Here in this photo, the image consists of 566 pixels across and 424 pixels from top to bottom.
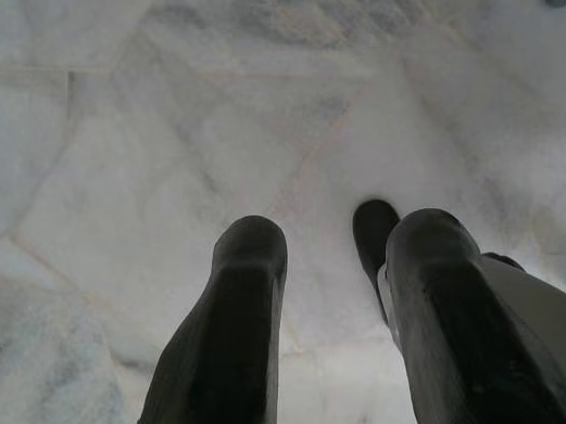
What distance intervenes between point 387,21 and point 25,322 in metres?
0.650

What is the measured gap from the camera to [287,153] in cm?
58.4

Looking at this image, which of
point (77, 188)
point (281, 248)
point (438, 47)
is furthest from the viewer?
point (77, 188)

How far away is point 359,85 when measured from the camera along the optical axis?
0.567 meters

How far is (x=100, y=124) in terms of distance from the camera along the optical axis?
0.616 m

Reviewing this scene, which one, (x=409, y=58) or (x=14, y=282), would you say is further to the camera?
(x=14, y=282)

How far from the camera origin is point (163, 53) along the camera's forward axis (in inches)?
23.52

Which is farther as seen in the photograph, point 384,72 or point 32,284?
point 32,284

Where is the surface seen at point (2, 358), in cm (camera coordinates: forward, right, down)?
(65.8, -40.7, 21.4)

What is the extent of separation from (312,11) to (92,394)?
0.611m

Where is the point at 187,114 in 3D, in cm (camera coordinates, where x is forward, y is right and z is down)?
(59.9, -12.7, -13.0)

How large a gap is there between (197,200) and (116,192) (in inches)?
4.49

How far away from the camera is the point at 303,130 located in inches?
22.81

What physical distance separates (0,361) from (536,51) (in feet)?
2.783

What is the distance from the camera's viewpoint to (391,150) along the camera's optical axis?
56.7cm

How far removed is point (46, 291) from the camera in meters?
0.643

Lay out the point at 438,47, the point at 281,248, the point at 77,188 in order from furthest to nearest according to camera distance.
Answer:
the point at 77,188
the point at 438,47
the point at 281,248

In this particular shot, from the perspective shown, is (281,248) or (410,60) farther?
(410,60)

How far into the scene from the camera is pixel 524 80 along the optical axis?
541mm

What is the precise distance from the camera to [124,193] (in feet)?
2.032

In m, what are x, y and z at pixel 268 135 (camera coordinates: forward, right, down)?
(0.586, -0.018, -0.101)

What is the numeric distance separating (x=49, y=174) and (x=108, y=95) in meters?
0.138

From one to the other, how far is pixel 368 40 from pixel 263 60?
138 mm
